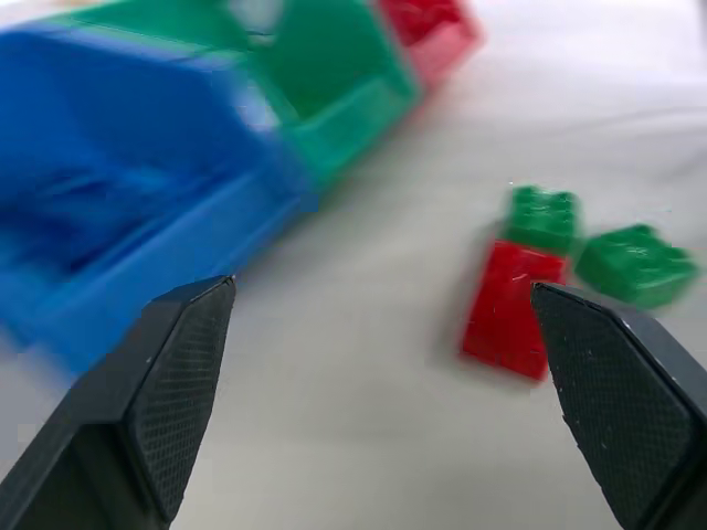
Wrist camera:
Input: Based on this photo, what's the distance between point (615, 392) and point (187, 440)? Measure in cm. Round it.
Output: 7 cm.
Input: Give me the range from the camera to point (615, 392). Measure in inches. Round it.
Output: 3 in.
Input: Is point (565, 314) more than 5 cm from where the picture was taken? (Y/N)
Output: Y.
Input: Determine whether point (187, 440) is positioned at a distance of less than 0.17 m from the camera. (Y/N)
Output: Y.
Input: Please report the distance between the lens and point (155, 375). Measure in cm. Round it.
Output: 6 cm.
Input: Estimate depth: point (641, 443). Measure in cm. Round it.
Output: 6 cm.
